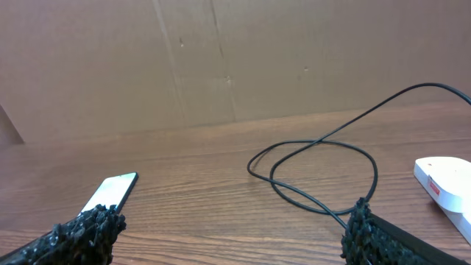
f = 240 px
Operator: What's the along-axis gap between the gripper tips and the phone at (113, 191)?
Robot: 29.3 cm
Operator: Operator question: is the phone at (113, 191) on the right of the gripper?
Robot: no
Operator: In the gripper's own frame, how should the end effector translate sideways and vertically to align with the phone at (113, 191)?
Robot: left 23.1 cm, down 22.1 cm
